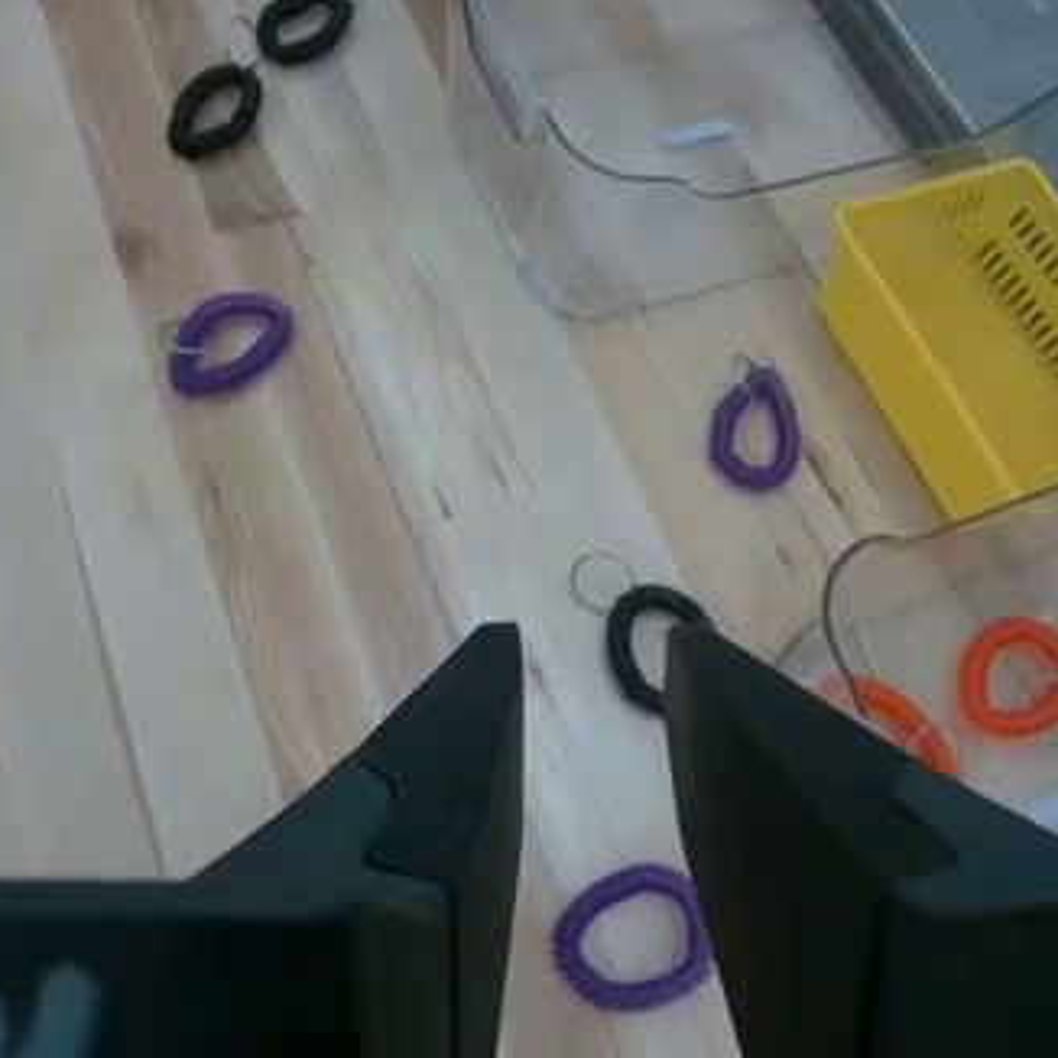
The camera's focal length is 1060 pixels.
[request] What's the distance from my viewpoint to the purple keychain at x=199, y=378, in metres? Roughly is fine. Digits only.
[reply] 0.43
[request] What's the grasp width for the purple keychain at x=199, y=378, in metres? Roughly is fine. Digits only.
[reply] 0.05
